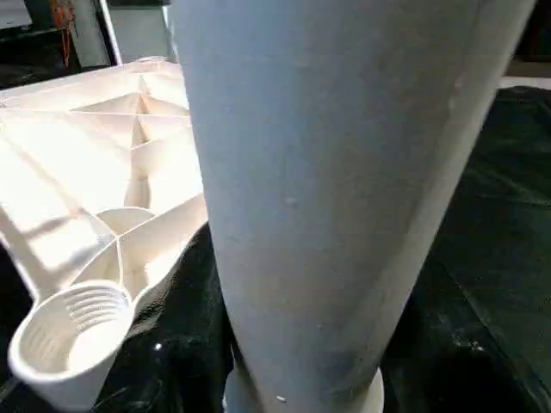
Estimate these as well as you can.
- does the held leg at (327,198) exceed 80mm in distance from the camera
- no
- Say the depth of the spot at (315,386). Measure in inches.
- around 3in
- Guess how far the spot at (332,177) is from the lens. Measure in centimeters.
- around 5cm
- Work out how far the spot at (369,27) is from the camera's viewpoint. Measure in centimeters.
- around 4cm
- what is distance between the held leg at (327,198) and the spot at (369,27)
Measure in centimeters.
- around 2cm
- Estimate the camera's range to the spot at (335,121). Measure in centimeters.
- around 4cm
